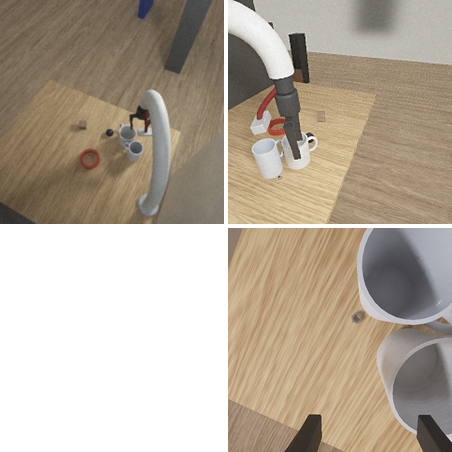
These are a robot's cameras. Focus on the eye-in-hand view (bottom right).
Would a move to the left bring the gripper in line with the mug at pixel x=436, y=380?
no

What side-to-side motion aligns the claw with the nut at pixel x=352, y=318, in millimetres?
left: 16 mm

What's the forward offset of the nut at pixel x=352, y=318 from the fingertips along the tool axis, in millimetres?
about 103 mm

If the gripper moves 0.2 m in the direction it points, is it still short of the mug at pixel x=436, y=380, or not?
no

